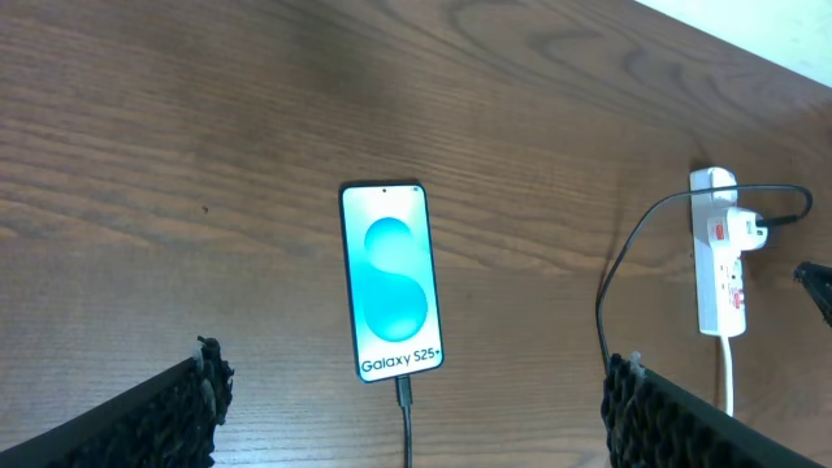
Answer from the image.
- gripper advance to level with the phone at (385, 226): 24.4 centimeters
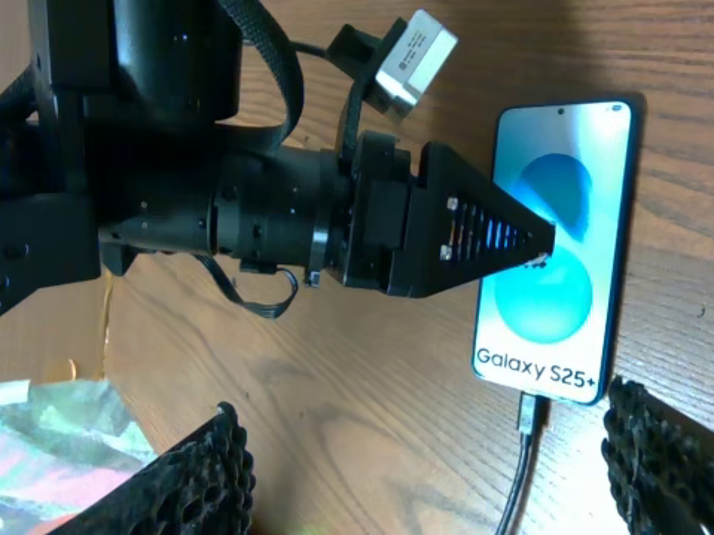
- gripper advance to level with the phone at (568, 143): 18.7 centimeters
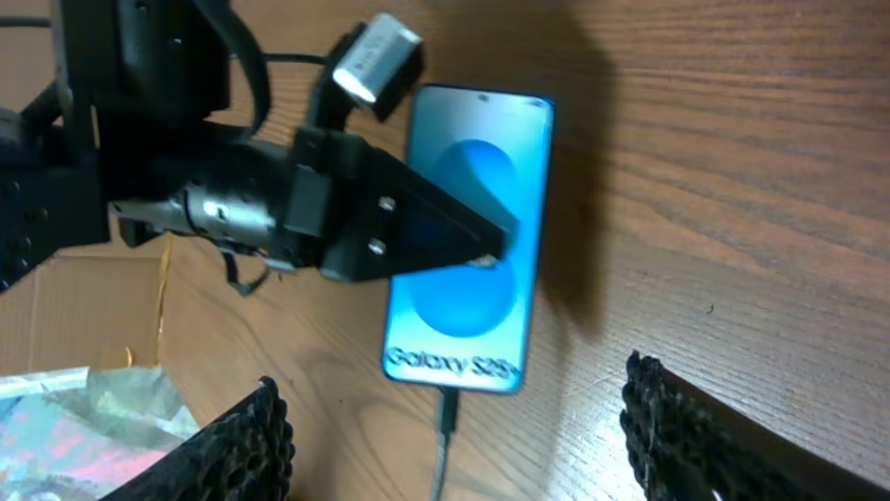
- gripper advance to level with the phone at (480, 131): 16.1 centimeters
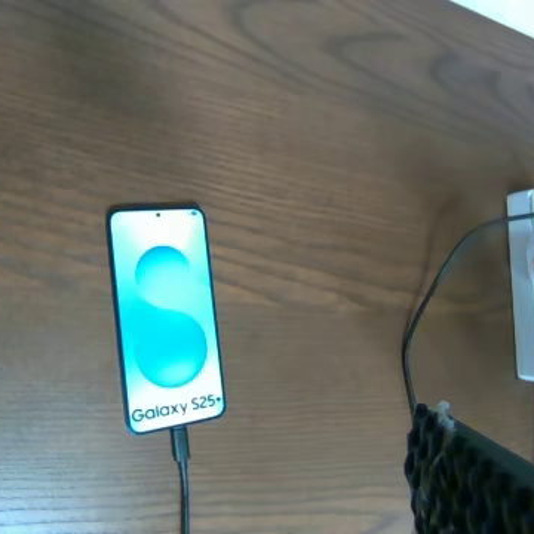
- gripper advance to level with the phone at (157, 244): 24.9 centimeters
